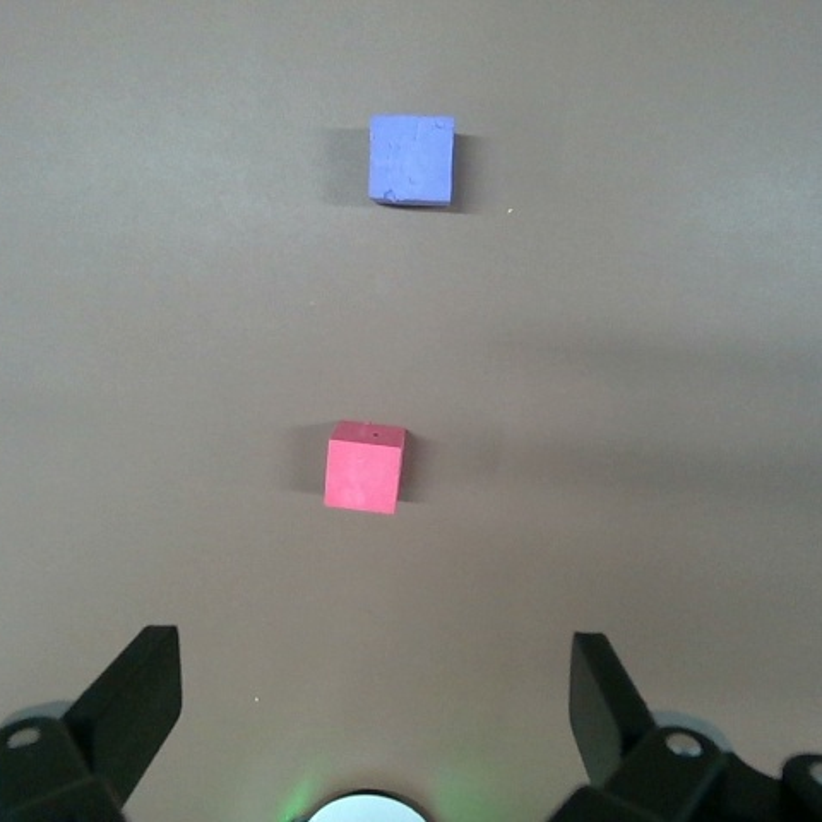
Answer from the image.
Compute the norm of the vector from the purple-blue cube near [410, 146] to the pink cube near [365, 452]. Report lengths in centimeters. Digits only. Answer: 23.8
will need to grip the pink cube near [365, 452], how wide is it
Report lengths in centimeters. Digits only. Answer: 5.9
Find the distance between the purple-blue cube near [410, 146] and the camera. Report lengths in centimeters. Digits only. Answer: 48.2
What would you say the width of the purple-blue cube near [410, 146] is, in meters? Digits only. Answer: 0.059
